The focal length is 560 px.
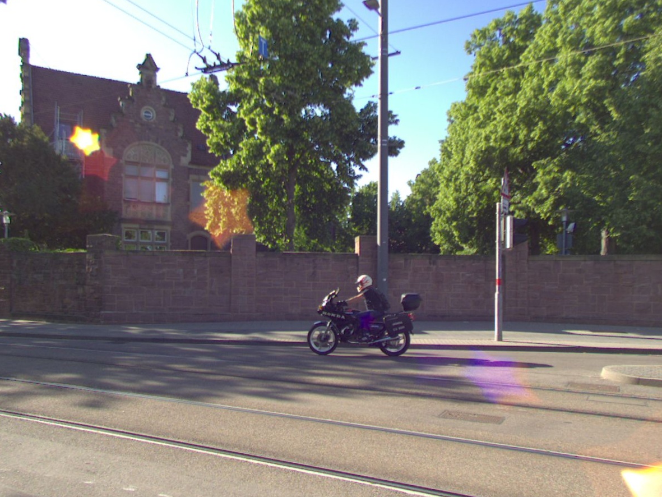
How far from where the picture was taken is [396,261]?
18.2 m

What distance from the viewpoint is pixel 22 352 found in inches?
462

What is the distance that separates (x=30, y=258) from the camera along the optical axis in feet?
61.6

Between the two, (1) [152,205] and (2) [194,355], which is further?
(1) [152,205]

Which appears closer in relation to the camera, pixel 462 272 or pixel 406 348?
pixel 406 348

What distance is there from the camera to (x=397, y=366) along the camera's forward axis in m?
10.2

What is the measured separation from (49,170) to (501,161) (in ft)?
82.1

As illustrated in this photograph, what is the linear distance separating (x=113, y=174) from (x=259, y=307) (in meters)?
26.8

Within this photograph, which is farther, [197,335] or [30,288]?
[30,288]

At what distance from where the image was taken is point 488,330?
16240mm

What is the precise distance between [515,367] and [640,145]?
13276mm

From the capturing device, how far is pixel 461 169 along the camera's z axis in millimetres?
37975

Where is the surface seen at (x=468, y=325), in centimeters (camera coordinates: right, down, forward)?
(420, 230, 1755)

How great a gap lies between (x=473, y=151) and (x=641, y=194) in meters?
13.9

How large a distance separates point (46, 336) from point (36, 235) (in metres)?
14.3

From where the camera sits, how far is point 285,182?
2509cm

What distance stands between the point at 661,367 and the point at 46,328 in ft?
51.5

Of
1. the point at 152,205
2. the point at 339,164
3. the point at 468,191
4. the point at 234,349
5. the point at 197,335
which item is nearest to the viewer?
the point at 234,349

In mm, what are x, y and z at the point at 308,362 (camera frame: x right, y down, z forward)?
(-449, 2111, 10549)

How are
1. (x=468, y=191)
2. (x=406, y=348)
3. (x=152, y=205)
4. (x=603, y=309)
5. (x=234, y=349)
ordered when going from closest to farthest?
1. (x=406, y=348)
2. (x=234, y=349)
3. (x=603, y=309)
4. (x=468, y=191)
5. (x=152, y=205)

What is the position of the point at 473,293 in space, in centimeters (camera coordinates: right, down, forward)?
(458, 141, 1850)

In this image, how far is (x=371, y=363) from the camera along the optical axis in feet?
34.5

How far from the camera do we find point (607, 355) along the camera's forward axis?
40.0 ft
